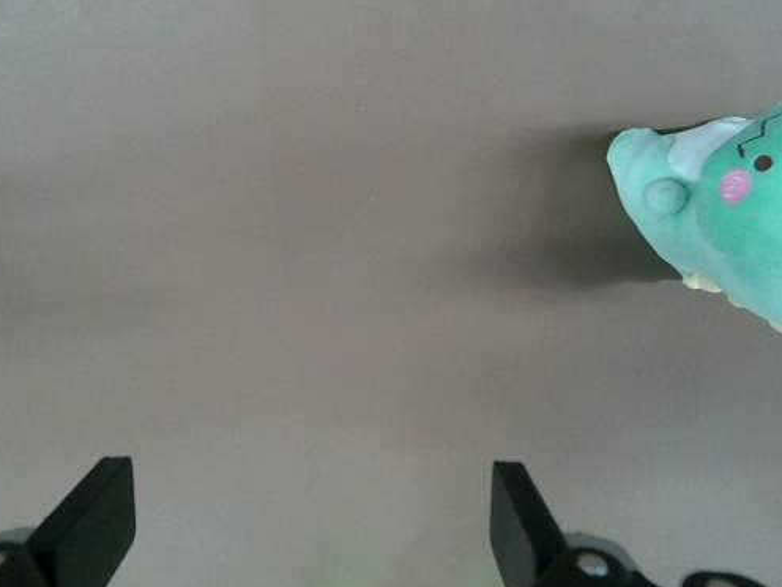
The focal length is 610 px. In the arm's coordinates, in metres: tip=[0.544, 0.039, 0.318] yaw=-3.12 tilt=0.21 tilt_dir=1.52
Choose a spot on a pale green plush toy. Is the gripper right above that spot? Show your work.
Pale green plush toy: pixel (744, 204)
Going straight down, the gripper lands at: (345, 195)
Offset right in the image: about 0.211 m
Offset up in the image: about 0.029 m
Image right, in the arm's axes = (cos(yaw), sin(yaw)) = (cos(-3.12), sin(-3.12)) = (-1.000, -0.022)
Image up, in the arm's axes = (-sin(yaw), cos(yaw)) = (0.022, -1.000)
Move = offset right * image right + offset up * image up = 0.211 * (-1.000, -0.022) + 0.029 * (0.022, -1.000) = (-0.210, -0.034) m
New position = tip + move = (0.544, 0.039) + (-0.210, -0.034) = (0.334, 0.005) m
Length of the move = sqrt((-0.210)^2 + (-0.034)^2) = 0.213 m
Lined up (within 0.02 m)? 0.213 >= 0.02, so no
